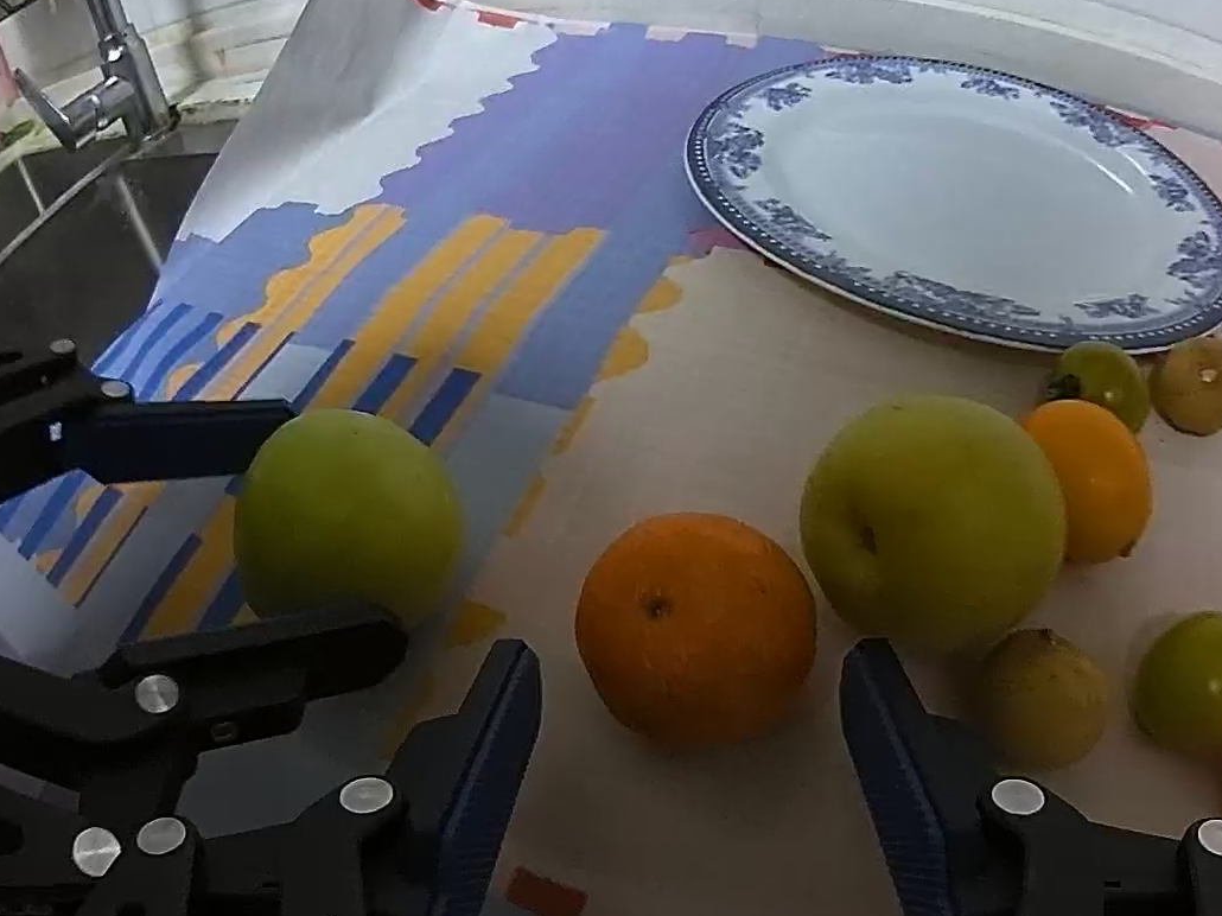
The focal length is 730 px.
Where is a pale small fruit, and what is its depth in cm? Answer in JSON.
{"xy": [1042, 698], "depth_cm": 11.2}
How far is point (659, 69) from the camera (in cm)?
33.1
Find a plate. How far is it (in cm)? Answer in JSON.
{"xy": [1202, 259], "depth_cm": 20.9}
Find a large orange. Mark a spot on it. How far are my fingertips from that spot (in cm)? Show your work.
Where the fingertips would meet: pixel (696, 659), depth ~ 12.9 cm
Large orange: pixel (694, 625), depth ~ 11.2 cm
Forward = object depth - fingertip depth = 11.2 - 12.9 = -1.7 cm
Right of the fingertips ~ -0.1 cm
Down from the fingertips ~ -1.0 cm
Total distance = sqrt(forward**2 + right**2 + down**2) = sqrt((-1.7)**2 + (-0.1)**2 + (-1.0)**2) = 2.0 cm
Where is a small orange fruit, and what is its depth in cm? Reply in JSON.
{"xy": [1095, 478], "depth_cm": 13.4}
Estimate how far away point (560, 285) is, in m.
0.223
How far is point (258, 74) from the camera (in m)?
0.453
